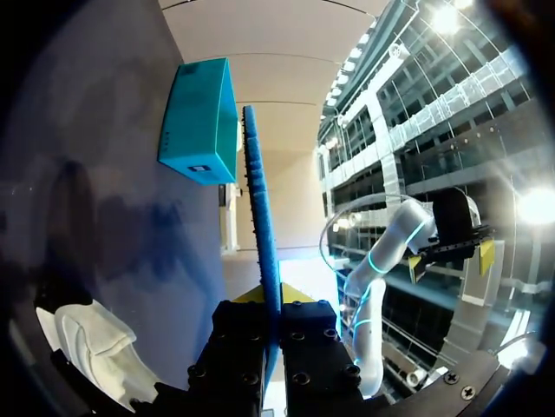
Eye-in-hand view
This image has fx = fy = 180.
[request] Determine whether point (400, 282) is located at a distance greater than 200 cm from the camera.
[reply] yep
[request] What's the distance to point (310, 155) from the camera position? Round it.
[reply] around 280 cm
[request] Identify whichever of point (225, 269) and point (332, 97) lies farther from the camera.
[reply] point (332, 97)
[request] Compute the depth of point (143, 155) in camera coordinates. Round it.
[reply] around 28 cm
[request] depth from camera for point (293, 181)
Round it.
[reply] around 262 cm
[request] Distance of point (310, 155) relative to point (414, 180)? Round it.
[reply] around 390 cm
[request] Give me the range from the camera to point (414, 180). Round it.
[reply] around 427 cm
